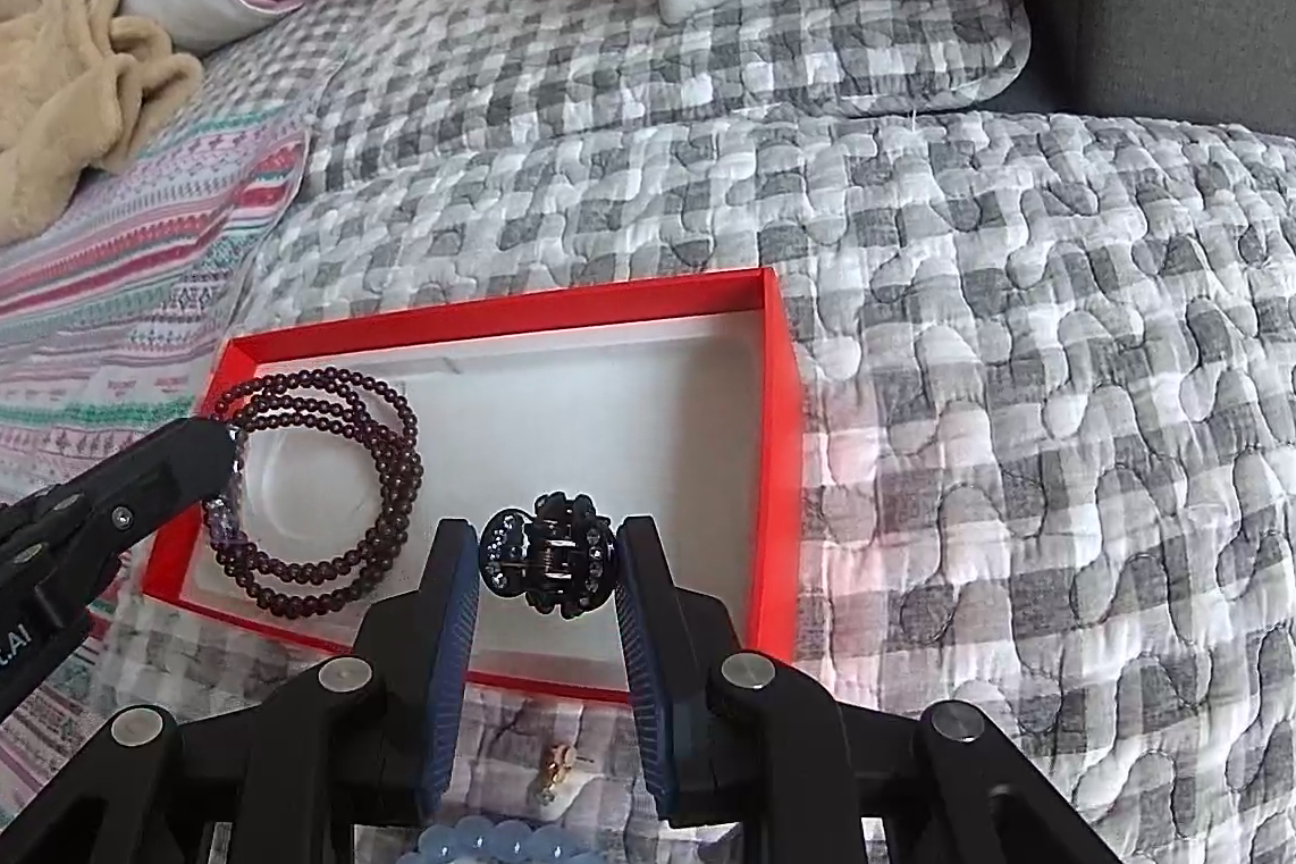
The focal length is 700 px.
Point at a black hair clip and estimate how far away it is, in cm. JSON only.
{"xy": [555, 556], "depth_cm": 11.8}
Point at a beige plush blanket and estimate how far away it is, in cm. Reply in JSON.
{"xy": [50, 85], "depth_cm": 67.9}
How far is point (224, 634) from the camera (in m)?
0.230
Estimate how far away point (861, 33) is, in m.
0.279
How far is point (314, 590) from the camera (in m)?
0.175
